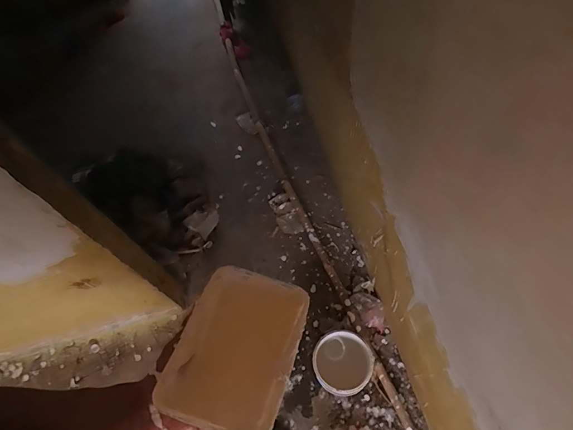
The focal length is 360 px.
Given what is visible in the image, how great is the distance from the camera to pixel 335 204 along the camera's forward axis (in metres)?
1.56

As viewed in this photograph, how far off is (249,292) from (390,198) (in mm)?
604

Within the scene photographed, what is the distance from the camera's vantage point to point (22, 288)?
0.96 metres

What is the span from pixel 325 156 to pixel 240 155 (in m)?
0.40

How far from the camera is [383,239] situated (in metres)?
1.07

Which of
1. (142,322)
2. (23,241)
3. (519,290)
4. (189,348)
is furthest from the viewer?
(142,322)

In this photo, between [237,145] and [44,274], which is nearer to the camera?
[44,274]

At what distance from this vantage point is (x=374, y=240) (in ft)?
3.83

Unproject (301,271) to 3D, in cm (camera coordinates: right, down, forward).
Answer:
(6.1, 22.5, 142.8)

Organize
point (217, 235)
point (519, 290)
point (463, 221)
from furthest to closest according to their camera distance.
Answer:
1. point (217, 235)
2. point (463, 221)
3. point (519, 290)

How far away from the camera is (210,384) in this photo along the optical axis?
0.40 meters

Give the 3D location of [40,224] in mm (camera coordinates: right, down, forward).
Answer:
(-506, 19, 740)

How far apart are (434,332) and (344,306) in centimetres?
46.4

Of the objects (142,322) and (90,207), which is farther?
(142,322)

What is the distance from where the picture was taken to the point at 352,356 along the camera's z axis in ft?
3.69

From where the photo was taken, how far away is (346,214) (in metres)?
1.53

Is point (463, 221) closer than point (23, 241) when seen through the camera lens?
Yes

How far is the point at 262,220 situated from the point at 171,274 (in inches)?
16.83

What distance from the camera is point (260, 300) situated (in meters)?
0.43

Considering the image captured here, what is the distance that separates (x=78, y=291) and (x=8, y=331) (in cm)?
23.7

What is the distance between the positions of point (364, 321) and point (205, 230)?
713 millimetres

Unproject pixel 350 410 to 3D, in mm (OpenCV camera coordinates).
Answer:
(208, 638, 1172)

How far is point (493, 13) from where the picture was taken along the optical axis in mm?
425
